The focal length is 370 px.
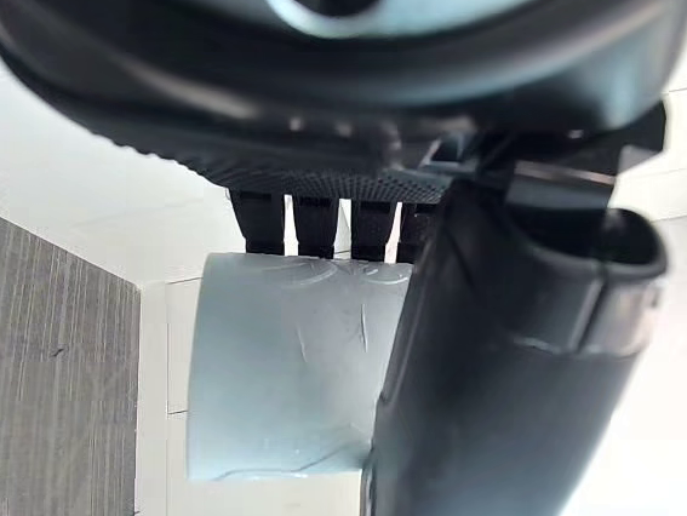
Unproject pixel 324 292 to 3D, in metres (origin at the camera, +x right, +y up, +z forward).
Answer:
(-0.006, -0.010, 0.108)

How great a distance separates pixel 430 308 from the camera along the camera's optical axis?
0.195 ft

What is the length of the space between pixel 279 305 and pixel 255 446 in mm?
37

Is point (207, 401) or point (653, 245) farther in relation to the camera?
point (207, 401)

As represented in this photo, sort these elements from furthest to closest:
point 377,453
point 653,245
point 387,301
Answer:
1. point 387,301
2. point 377,453
3. point 653,245

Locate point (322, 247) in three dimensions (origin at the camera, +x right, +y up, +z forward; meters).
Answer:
(-0.008, 0.004, 0.139)

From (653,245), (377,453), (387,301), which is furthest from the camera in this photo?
(387,301)

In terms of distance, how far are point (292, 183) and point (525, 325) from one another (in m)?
0.072

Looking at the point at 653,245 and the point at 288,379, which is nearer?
the point at 653,245

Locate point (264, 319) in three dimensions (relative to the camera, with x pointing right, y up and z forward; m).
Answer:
(-0.022, -0.017, 0.104)

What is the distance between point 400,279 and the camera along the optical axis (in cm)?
11.3

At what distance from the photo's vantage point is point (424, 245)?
0.202 ft

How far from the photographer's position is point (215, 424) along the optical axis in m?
0.095

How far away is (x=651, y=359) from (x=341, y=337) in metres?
1.138

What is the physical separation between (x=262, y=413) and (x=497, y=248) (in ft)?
0.249

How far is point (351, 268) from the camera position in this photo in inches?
4.50

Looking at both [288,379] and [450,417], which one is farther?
[288,379]

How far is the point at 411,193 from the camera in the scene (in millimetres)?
94

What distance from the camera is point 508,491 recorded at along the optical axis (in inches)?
2.31

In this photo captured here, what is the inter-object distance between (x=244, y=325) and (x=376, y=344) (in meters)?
0.037

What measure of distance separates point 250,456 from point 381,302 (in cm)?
5.3

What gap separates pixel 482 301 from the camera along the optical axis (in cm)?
5.1

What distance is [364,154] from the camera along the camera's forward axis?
0.181ft
